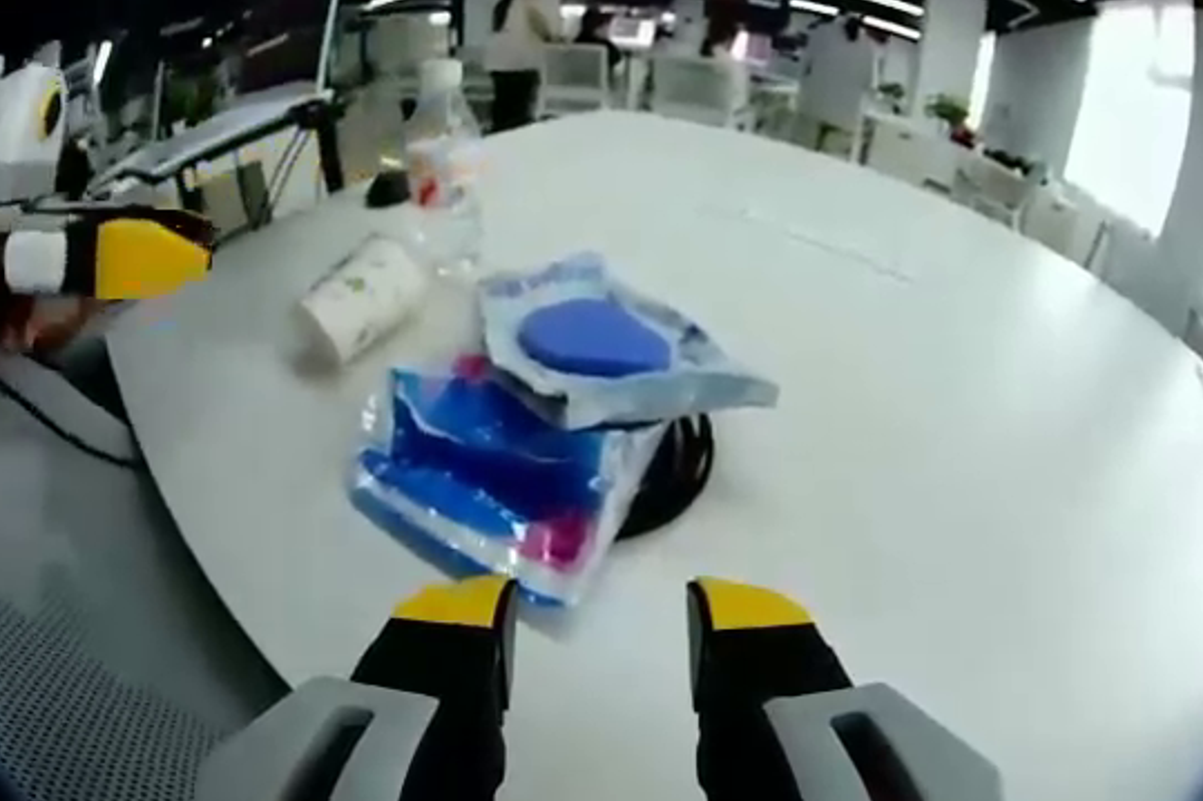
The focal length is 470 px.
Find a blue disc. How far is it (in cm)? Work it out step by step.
Location: (581, 335)
Edges: (518, 336), (659, 336)
Size in the image = 659 - 518 = 141 px
True size ≈ 7.9 cm
Depth = focal length * true size / size in the image = 470 * 7.9 / 141 = 26.3 cm
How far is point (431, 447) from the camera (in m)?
0.209
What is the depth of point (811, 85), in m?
2.224
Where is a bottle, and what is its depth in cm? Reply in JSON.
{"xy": [443, 132], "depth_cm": 30.6}
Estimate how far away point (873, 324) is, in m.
0.356
